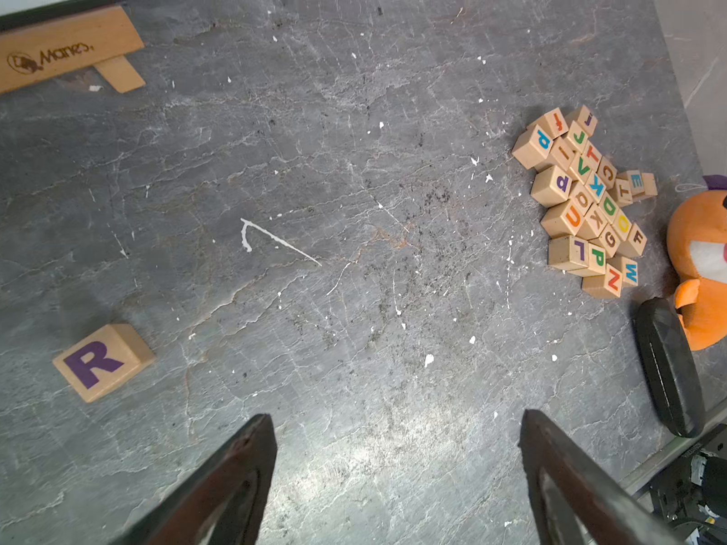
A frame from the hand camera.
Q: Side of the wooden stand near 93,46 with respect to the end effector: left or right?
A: Left, as far as I can tell.
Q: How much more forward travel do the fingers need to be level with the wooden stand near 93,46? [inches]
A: 5.7 in more.
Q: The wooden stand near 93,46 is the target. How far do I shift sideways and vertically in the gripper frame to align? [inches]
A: You'd move 6.8 in to the left and 4.4 in up.
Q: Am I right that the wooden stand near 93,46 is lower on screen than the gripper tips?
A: No.
